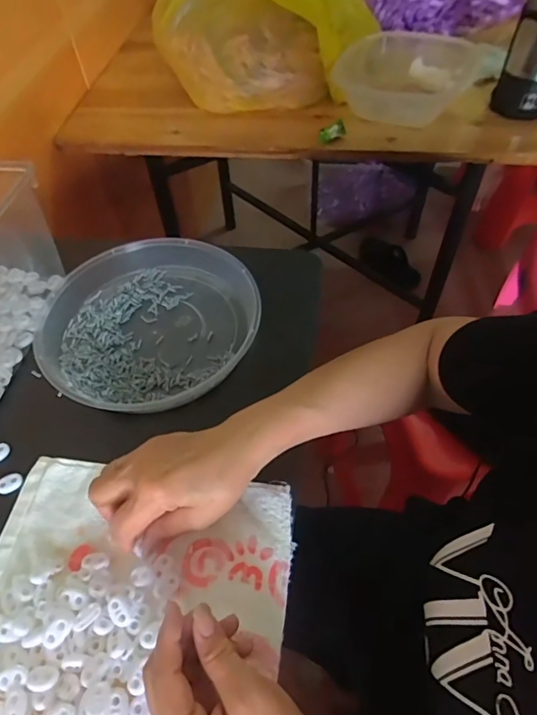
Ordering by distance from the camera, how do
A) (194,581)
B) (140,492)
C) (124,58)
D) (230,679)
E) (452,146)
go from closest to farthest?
(230,679) → (140,492) → (194,581) → (452,146) → (124,58)

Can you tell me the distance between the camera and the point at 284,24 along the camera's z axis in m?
0.780

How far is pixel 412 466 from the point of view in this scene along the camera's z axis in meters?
0.741

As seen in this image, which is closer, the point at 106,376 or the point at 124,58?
the point at 106,376

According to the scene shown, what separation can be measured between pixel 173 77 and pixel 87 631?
0.917 metres

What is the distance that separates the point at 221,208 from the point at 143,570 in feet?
5.177

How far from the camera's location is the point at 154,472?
33.3 cm

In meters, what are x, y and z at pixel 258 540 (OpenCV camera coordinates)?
(-0.009, 0.150, 0.377)

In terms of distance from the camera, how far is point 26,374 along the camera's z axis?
1.652 ft

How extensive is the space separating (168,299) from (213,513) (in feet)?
0.944

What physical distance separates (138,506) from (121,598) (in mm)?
83

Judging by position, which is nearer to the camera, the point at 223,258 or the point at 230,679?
the point at 230,679

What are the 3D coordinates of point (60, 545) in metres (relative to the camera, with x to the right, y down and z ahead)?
(-0.173, 0.157, 0.378)

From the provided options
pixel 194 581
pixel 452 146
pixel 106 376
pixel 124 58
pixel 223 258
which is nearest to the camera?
pixel 194 581

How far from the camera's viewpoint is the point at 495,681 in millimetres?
269

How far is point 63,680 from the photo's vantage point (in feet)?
1.044

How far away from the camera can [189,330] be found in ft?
1.715

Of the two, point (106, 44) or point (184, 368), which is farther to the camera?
point (106, 44)

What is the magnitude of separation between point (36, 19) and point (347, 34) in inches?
21.18

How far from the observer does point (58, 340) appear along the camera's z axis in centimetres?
51.6

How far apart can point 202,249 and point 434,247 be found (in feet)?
4.324

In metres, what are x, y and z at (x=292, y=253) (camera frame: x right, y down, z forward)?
(0.072, -0.332, 1.527)

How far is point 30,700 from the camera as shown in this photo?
308mm
